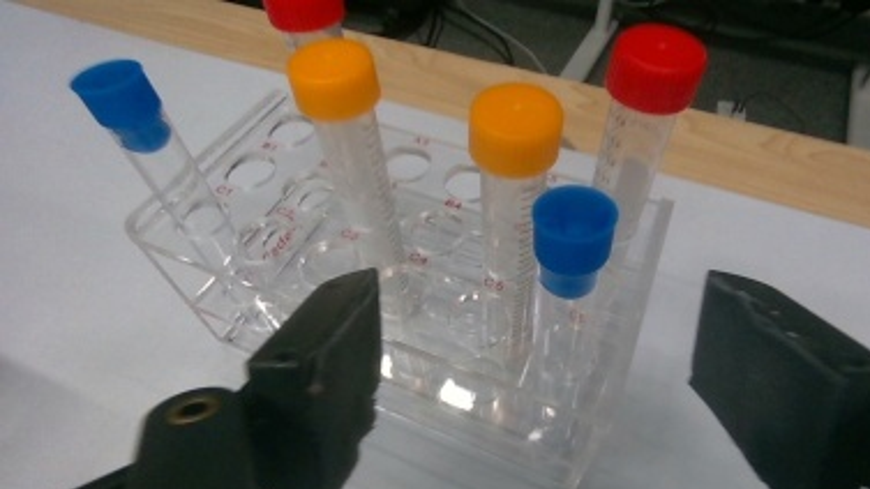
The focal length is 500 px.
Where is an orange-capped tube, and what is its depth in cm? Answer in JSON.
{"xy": [515, 114], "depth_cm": 10.7}
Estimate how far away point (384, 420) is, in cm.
19.1
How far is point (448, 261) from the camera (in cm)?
15.0
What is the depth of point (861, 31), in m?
1.584
